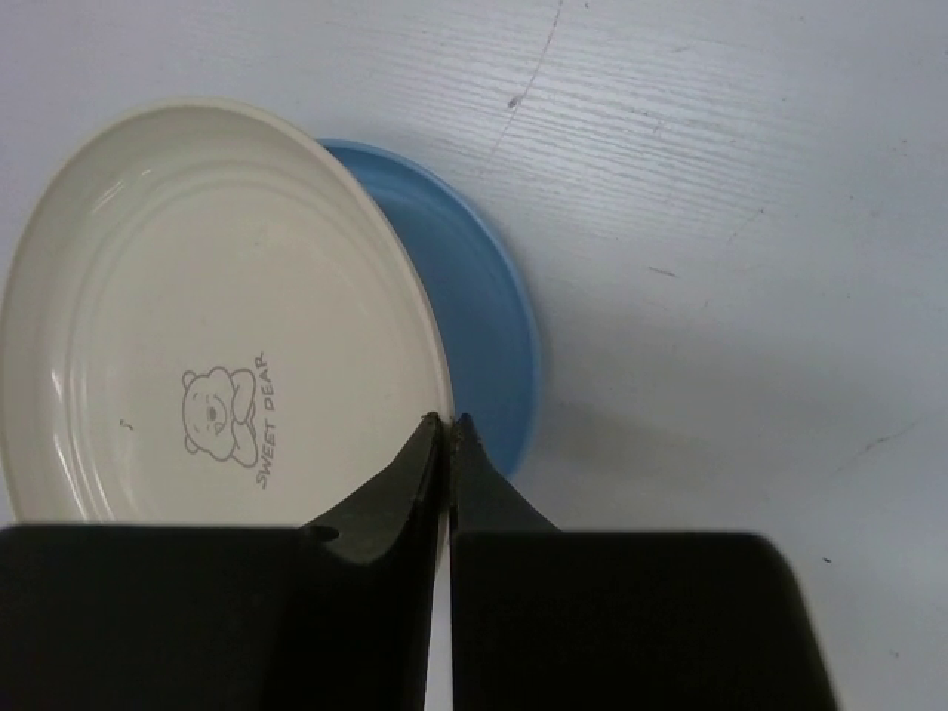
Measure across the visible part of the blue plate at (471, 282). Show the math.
True size ≈ 13.5 cm
Edges: (394, 155), (533, 435)
Size in pixels = √((533 - 394)² + (435 - 155)²) = 313 px
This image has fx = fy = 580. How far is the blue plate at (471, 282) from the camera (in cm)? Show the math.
Distance from the camera = focal length · true size / size in pixels = 580 · 13.5 / 313 = 25.0 cm
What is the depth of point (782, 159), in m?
0.226
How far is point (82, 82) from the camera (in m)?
0.302
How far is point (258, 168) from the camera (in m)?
0.174
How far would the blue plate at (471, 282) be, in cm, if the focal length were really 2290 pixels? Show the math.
Distance from the camera = focal length · true size / size in pixels = 2290 · 13.5 / 313 = 98.8 cm
